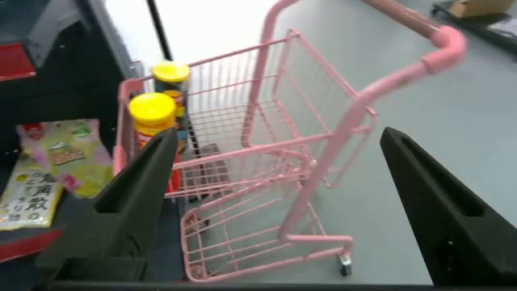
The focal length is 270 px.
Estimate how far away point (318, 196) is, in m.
1.259
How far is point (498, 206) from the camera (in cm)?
124.4
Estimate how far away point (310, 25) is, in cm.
258.2
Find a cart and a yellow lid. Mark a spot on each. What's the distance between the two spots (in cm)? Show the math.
Cart: at (236, 242), depth ≈ 106.1 cm
Yellow lid: at (170, 71), depth ≈ 50.6 cm
Difference across the image ≈ 53.1 cm
Depth difference = 106.1 − 50.6 = 55.5 cm
Total distance = √(difference across the image² + depth difference²) = √(53.1² + 55.5²) = 76.8 cm
